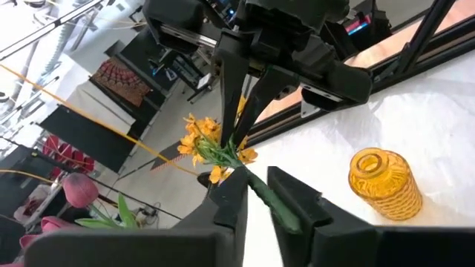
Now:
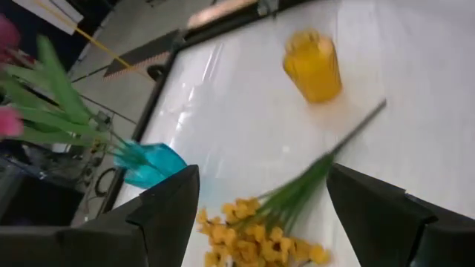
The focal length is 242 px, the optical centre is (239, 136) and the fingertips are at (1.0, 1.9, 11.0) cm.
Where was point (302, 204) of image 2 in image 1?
out of view
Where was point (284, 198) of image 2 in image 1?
out of view
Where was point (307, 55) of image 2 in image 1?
[379, 178]
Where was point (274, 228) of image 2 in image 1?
out of view
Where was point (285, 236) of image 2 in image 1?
out of view
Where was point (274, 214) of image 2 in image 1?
out of view
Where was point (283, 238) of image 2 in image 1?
out of view
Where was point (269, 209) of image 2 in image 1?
out of view
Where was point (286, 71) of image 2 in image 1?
[357, 192]
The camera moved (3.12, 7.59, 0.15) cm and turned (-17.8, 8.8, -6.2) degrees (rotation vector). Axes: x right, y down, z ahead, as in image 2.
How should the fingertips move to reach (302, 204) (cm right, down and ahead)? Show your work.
In image 1: out of view, so can't triangulate
Estimated depth ≈ 29.8 cm
Right of the camera ≈ 7.9 cm
Down from the camera ≈ 8.5 cm
From the fingertips = (right, down, depth) - fingertips = (7.9, 8.5, 29.8) - (1.0, 1.9, 11.0) = (6.9, 6.6, 18.8) cm
Between the fingers? no
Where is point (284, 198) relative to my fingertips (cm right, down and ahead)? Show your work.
In image 1: out of view, so can't triangulate
Estimated depth ≈ 29.6 cm
Right of the camera ≈ 5.6 cm
Down from the camera ≈ 7.7 cm
From the fingertips = (right, down, depth) - fingertips = (5.6, 7.7, 29.6) - (1.0, 1.9, 11.0) = (4.6, 5.8, 18.6) cm
Between the fingers? no
